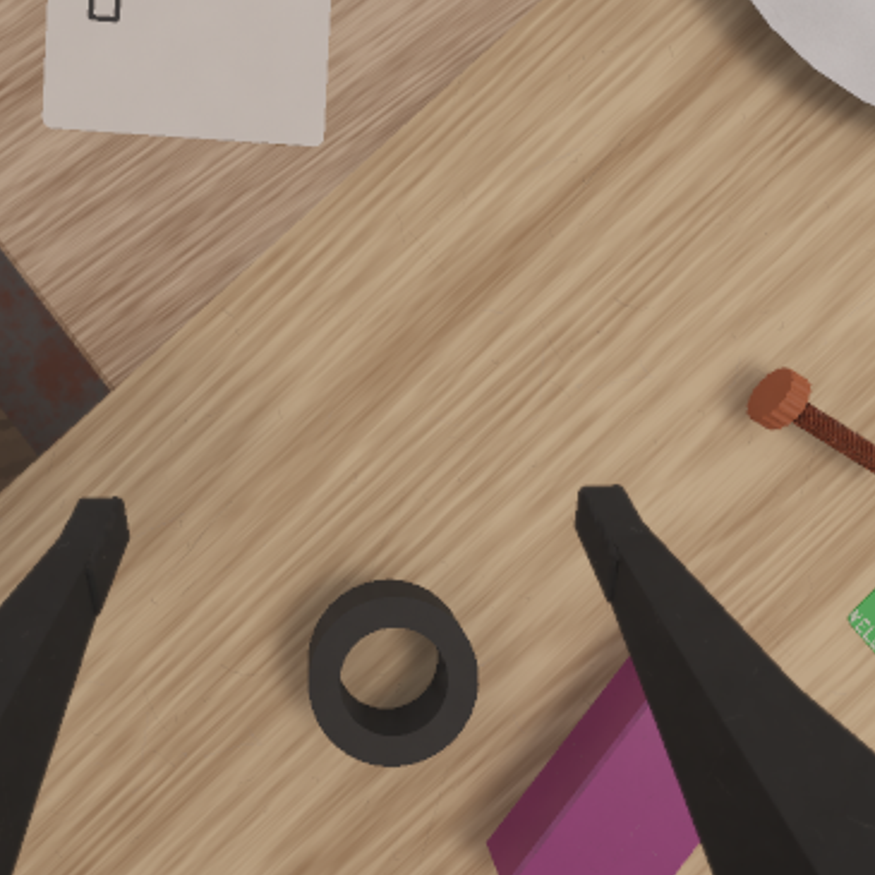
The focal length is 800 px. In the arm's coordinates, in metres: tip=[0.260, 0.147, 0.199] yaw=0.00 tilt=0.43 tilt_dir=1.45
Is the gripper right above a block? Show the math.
Block: at (598, 823)
Spot straight below the gripper: (329, 444)
Offset right in the picture ≈ 0.075 m
Offset up in the picture ≈ -0.111 m
Picture right, in the arm's axes = (cos(yaw), sin(yaw)) = (cos(0.00), sin(0.00)) = (1.000, 0.000)
Picture up, in the arm's axes = (-sin(yaw), cos(yaw)) = (0.000, 1.000)
Move = offset right · picture right + offset up · picture up = 0.075 · (1.000, 0.000) + (-0.111) · (0.000, 1.000) = (0.075, -0.111) m
New position = tip + move = (0.260, 0.147) + (0.075, -0.111) = (0.335, 0.036) m
Length of the move = √(0.075² + (-0.111)²) = 0.134 m
Lined up (within 0.02 m)? 0.134 ≥ 0.02, so no
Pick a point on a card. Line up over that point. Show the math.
Card: at (185, 49)
Spot straight below the gripper: (329, 444)
Offset right in the picture ≈ -0.042 m
Offset up in the picture ≈ 0.123 m
Picture right, in the arm's axes = (cos(yaw), sin(yaw)) = (cos(0.00), sin(0.00)) = (1.000, 0.000)
Picture up, in the arm's axes = (-sin(yaw), cos(yaw)) = (0.000, 1.000)
Move = offset right · picture right + offset up · picture up = -0.042 · (1.000, 0.000) + 0.123 · (0.000, 1.000) = (-0.042, 0.123) m
New position = tip + move = (0.260, 0.147) + (-0.042, 0.123) = (0.218, 0.270) m
Length of the move = √((-0.042)² + 0.123²) = 0.130 m
Already lined up (within 0.02 m)? 0.130 ≥ 0.02, so no
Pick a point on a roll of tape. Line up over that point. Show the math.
Roll of tape: at (411, 720)
Spot straight below the gripper: (329, 444)
Offset right in the picture ≈ 0.022 m
Offset up in the picture ≈ -0.083 m
Picture right, in the arm's axes = (cos(yaw), sin(yaw)) = (cos(0.00), sin(0.00)) = (1.000, 0.000)
Picture up, in the arm's axes = (-sin(yaw), cos(yaw)) = (0.000, 1.000)
Move = offset right · picture right + offset up · picture up = 0.022 · (1.000, 0.000) + (-0.083) · (0.000, 1.000) = (0.022, -0.083) m
New position = tip + move = (0.260, 0.147) + (0.022, -0.083) = (0.282, 0.064) m
Length of the move = √(0.022² + (-0.083)²) = 0.086 m
Already lined up (within 0.02 m)? 0.086 ≥ 0.02, so no
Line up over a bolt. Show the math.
Bolt: at (789, 403)
Spot straight below the gripper: (329, 444)
Offset right in the picture ≈ 0.138 m
Offset up in the picture ≈ 0.010 m
Picture right, in the arm's axes = (cos(yaw), sin(yaw)) = (cos(0.00), sin(0.00)) = (1.000, 0.000)
Picture up, in the arm's axes = (-sin(yaw), cos(yaw)) = (0.000, 1.000)
Move = offset right · picture right + offset up · picture up = 0.138 · (1.000, 0.000) + 0.010 · (0.000, 1.000) = (0.138, 0.010) m
New position = tip + move = (0.260, 0.147) + (0.138, 0.010) = (0.398, 0.157) m
Length of the move = √(0.138² + 0.010²) = 0.138 m
Already lined up (within 0.02 m)? 0.138 ≥ 0.02, so no
